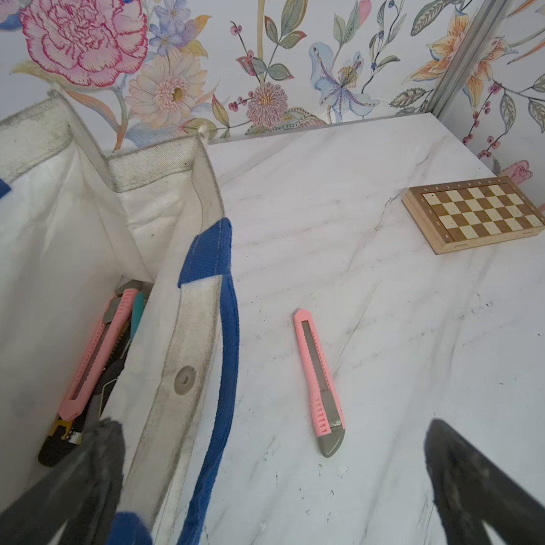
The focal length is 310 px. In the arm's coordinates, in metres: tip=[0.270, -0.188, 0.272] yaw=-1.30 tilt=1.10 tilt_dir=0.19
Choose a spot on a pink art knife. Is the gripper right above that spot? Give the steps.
Pink art knife: at (327, 417)
Going straight down, the gripper lands at: (235, 480)
Gap right in the picture ≈ 0.096 m
Gap up in the picture ≈ 0.054 m
Picture right, in the arm's axes = (cos(yaw), sin(yaw)) = (cos(-1.30), sin(-1.30)) = (0.267, -0.964)
Picture up, in the arm's axes = (-sin(yaw), cos(yaw)) = (0.964, 0.267)
Move = gap right * picture right + gap up * picture up = 0.096 * (0.267, -0.964) + 0.054 * (0.964, 0.267) = (0.078, -0.078) m
New position = tip + move = (0.270, -0.188) + (0.078, -0.078) = (0.348, -0.266) m
Distance to move = sqrt(0.078^2 + (-0.078)^2) = 0.110 m
Lined up (within 0.02 m)? 0.110 >= 0.02, so no
